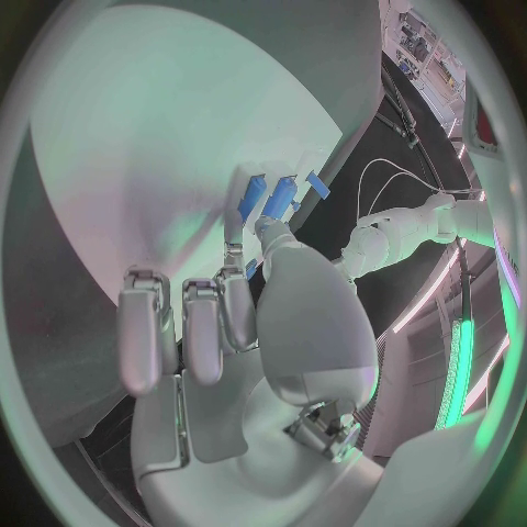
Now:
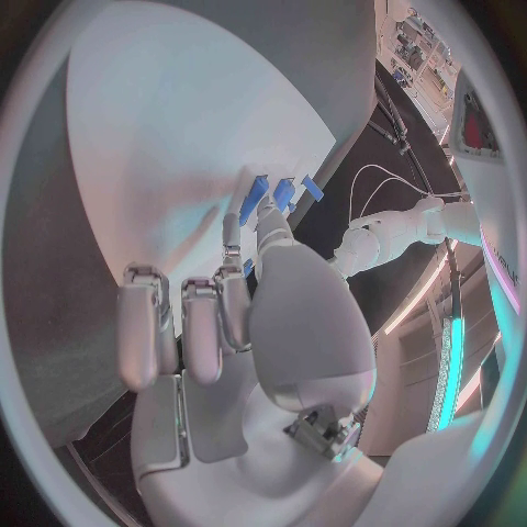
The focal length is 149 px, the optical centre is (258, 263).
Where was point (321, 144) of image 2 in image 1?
[326, 138]
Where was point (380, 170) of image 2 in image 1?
[389, 165]
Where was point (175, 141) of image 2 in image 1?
[145, 146]
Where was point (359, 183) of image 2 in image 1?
[367, 179]
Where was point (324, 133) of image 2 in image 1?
[330, 126]
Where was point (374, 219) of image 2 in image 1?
[384, 216]
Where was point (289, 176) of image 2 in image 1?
[291, 173]
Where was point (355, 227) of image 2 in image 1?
[363, 226]
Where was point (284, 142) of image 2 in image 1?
[284, 136]
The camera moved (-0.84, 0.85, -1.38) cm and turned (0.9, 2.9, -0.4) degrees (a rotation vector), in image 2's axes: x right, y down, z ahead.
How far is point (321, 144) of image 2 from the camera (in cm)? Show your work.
Match in image 1: (326, 138)
Lens distortion: too large to triangulate
Depth by eye ≈ 20.0 cm
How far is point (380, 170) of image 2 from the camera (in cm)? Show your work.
Match in image 1: (389, 165)
Lens distortion: too large to triangulate
Depth by eye ≈ 48.3 cm
